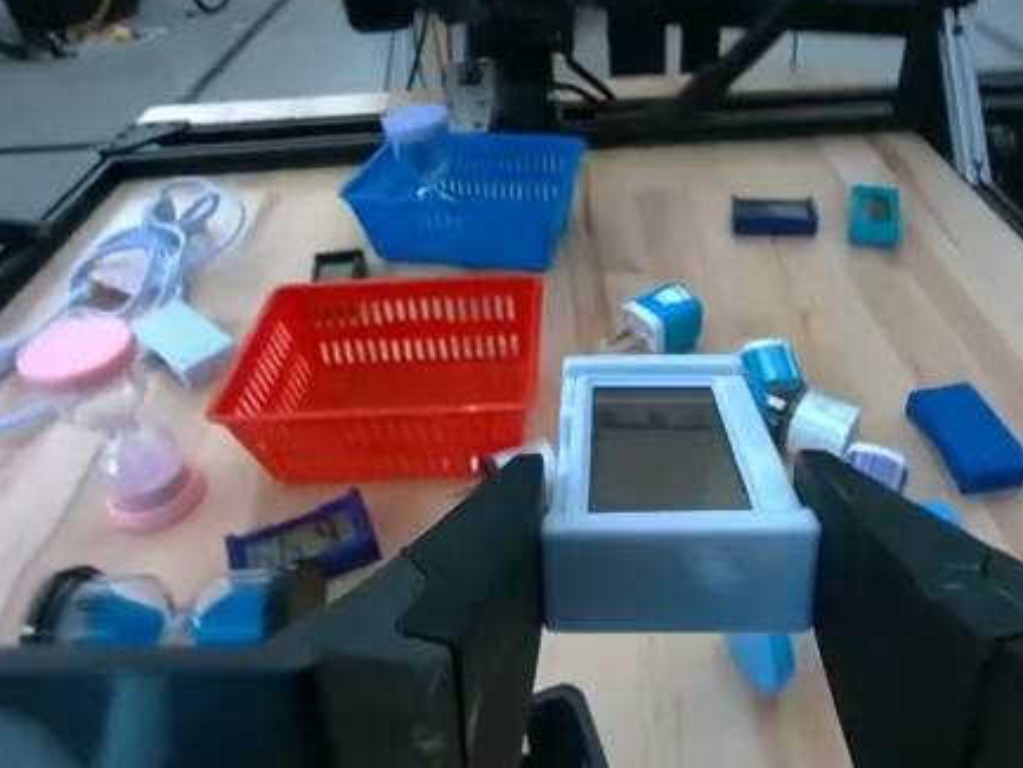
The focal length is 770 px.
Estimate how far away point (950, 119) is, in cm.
65.7
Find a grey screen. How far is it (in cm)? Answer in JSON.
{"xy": [665, 499], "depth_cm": 9.8}
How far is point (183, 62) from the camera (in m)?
3.514
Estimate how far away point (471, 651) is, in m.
0.061
